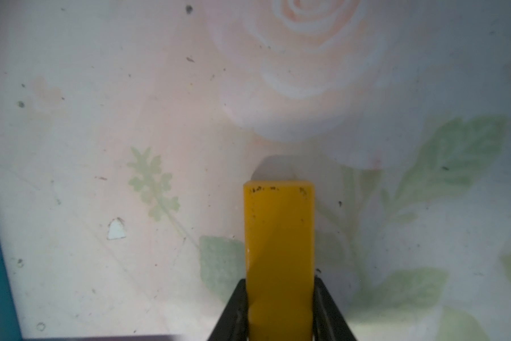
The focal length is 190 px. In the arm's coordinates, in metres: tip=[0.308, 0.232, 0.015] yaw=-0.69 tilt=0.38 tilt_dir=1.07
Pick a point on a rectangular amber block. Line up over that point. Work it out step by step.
Rectangular amber block: at (278, 236)
Spot straight below the gripper: (282, 284)
Error right in the picture ≈ -0.001 m
Error up in the picture ≈ 0.029 m
Picture right, in the arm's axes = (cos(yaw), sin(yaw)) = (cos(-0.69), sin(-0.69)) = (0.771, -0.637)
Picture up, in the arm's axes = (-sin(yaw), cos(yaw)) = (0.637, 0.771)
Move = error right · picture right + error up · picture up = -0.001 · (0.771, -0.637) + 0.029 · (0.637, 0.771) = (0.018, 0.023) m
Goal = tip + move = (0.308, 0.232) + (0.018, 0.023) = (0.326, 0.255) m
Distance to move = √(0.018² + 0.023²) = 0.029 m
Lined up before moving (within 0.02 m)? 0.029 ≥ 0.02, so no
